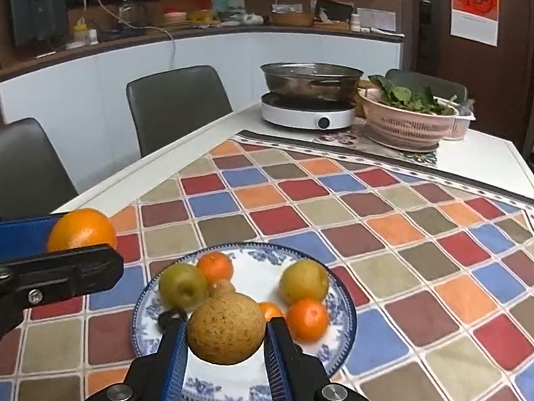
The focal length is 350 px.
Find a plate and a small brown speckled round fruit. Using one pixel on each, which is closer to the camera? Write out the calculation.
Plate: pixel (212, 386), depth ≈ 26.3 cm
Small brown speckled round fruit: pixel (225, 330), depth ≈ 11.1 cm
Comparison: 11.1 < 26.3
Answer: small brown speckled round fruit
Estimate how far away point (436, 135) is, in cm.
61.4
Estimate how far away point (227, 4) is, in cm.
199.1
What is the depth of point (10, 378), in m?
0.272
